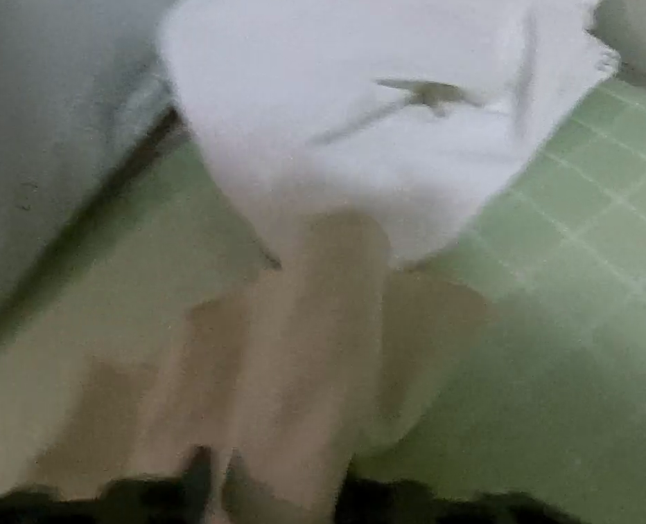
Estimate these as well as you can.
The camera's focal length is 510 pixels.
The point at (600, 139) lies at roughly 30.9 centimeters from the camera.
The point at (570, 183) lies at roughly 30.0 centimeters from the camera.
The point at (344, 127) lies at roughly 27.5 centimeters from the camera.
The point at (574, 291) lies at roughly 25.5 centimeters from the camera.
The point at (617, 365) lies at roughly 21.8 centimeters from the camera.
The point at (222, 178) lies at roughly 33.1 centimeters from the camera.
